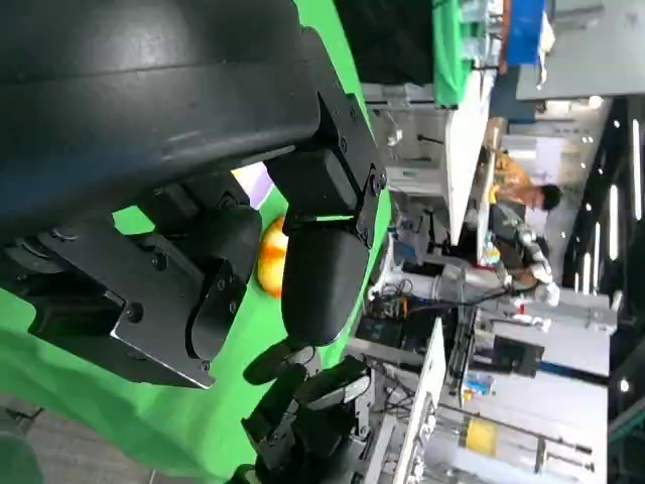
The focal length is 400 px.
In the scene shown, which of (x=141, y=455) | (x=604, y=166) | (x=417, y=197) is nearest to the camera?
(x=141, y=455)

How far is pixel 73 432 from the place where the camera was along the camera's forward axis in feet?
3.42

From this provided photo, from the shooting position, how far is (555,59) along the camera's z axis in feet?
4.01

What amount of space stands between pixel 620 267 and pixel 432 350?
11.852 ft

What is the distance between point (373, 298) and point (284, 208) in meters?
2.33

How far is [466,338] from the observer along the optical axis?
295.3 centimetres

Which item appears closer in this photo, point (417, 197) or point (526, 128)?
point (417, 197)

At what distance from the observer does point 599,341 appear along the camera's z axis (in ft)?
9.79

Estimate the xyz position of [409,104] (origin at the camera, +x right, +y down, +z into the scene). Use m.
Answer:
(0.218, -0.373, 1.057)

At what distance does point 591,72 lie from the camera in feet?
3.82

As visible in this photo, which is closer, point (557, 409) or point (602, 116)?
point (557, 409)

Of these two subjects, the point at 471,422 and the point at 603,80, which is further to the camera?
the point at 471,422

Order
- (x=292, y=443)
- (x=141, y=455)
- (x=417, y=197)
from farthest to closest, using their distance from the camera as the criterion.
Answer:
(x=417, y=197) → (x=141, y=455) → (x=292, y=443)

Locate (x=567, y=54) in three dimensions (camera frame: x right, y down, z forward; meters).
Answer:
(0.744, -0.588, 1.217)

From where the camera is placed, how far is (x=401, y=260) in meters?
3.12

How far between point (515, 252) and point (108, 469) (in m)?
2.48

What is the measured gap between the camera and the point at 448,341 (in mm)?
3003

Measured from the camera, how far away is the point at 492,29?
958 millimetres

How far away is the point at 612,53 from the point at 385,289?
1854 millimetres

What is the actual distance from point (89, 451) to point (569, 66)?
1.79 m

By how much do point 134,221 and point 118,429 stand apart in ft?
0.60

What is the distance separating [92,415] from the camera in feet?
1.02

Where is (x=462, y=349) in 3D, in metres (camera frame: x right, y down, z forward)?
(0.996, 0.790, 2.946)
